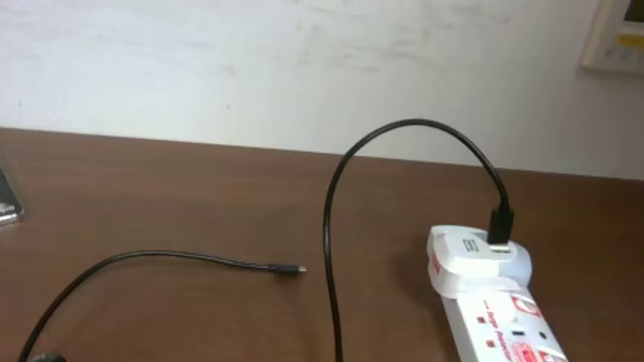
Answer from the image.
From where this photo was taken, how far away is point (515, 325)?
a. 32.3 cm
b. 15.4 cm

a.

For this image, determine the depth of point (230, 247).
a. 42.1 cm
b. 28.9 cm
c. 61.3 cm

a.

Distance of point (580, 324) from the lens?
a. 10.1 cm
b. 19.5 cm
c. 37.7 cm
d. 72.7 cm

c.

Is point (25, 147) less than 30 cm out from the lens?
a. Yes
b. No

b.

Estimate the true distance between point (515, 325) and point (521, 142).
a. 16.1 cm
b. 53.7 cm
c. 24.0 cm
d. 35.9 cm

d.

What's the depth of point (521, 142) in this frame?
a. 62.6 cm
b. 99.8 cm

a.

